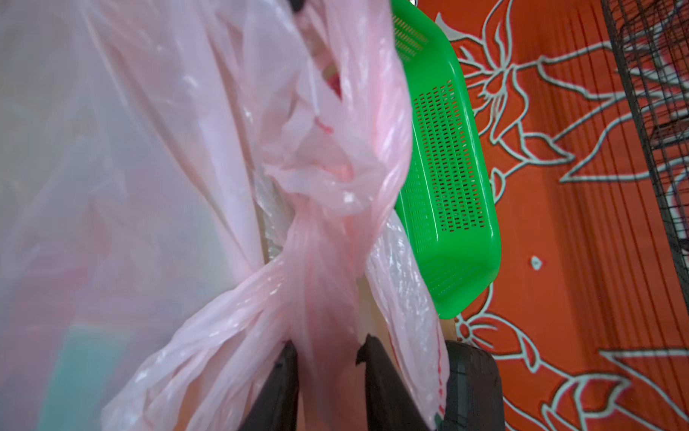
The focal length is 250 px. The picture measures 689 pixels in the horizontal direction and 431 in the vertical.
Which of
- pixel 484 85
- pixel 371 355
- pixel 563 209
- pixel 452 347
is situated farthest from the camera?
pixel 484 85

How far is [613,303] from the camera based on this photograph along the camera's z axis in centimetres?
37.3

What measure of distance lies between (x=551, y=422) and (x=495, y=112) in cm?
48.2

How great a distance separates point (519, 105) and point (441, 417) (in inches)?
18.63

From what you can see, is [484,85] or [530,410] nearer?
[530,410]

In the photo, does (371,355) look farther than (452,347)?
No

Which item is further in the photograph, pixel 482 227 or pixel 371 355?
pixel 482 227

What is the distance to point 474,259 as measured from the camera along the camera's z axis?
0.41 metres

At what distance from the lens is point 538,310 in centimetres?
43.0

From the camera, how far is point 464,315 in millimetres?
508

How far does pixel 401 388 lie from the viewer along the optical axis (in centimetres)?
7.1

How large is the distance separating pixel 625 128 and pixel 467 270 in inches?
11.00

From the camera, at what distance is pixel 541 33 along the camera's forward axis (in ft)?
1.42

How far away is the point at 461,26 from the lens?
0.53m

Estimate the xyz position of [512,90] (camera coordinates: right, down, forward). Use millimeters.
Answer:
(298, -208, 460)

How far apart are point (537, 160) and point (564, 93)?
0.10 m

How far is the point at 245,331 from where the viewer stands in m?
0.10

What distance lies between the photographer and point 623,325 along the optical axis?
36.6 centimetres

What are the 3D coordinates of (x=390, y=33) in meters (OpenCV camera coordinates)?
(0.013, -0.049, 0.072)

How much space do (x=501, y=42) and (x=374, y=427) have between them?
1.982 feet

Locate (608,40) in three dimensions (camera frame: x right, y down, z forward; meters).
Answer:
(0.378, -0.235, 0.377)

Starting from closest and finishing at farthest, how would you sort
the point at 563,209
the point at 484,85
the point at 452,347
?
1. the point at 452,347
2. the point at 563,209
3. the point at 484,85

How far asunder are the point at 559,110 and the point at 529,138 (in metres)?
0.05
